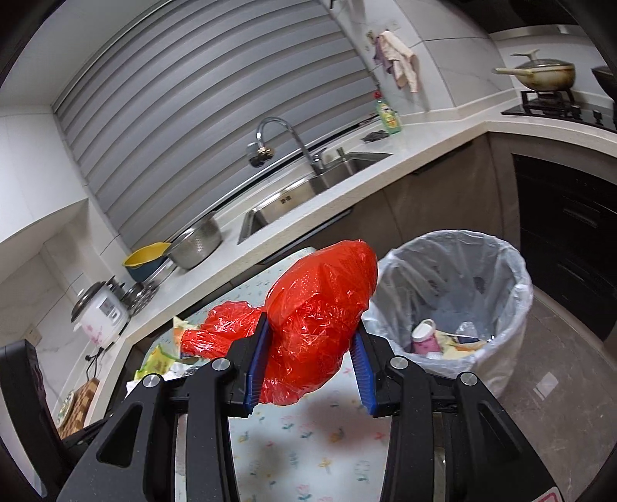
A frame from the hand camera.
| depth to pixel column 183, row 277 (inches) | 31.9 |
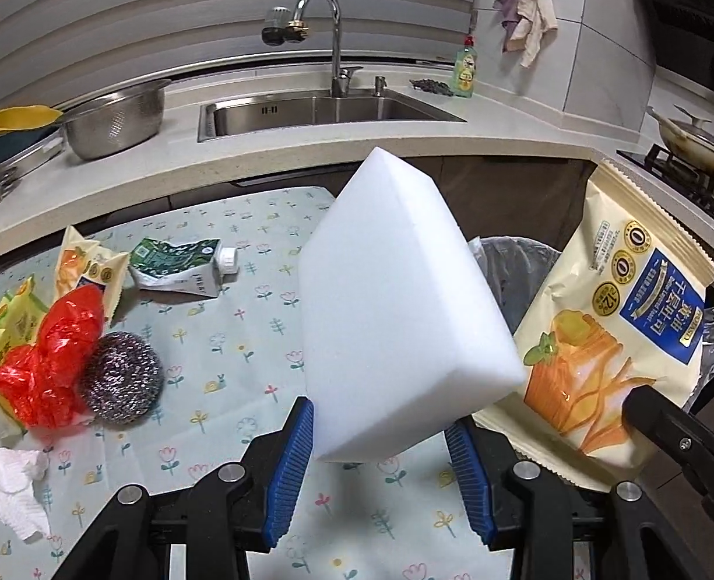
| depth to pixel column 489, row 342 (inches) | 3.2 |
